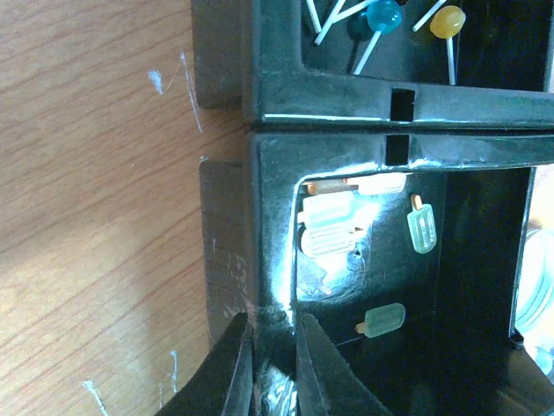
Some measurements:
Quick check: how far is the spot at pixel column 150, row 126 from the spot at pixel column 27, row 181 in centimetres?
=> 4.3 centimetres
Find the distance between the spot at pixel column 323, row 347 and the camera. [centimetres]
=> 7.0 centimetres
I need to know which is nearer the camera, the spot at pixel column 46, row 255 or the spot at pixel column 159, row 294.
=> the spot at pixel column 46, row 255
